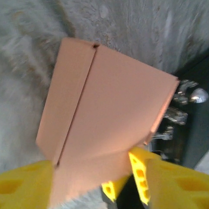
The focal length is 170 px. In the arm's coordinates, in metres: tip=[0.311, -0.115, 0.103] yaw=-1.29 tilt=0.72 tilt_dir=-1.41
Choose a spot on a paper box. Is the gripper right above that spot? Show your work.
Paper box: pixel (106, 109)
Where the gripper would land: (33, 106)
Offset right in the picture ≈ 0.048 m
Offset up in the picture ≈ -0.001 m
Picture right, in the arm's axes = (cos(yaw), sin(yaw)) = (cos(-1.29), sin(-1.29)) = (0.277, -0.961)
Picture up, in the arm's axes = (-sin(yaw), cos(yaw)) = (0.961, 0.277)
Move = offset right * picture right + offset up * picture up = 0.048 * (0.277, -0.961) + (-0.001) * (0.961, 0.277) = (0.012, -0.046) m
New position = tip + move = (0.311, -0.115) + (0.012, -0.046) = (0.323, -0.161) m
Distance to move = sqrt(0.012^2 + (-0.046)^2) = 0.048 m
Lined up (within 0.02 m)? 0.048 >= 0.02, so no
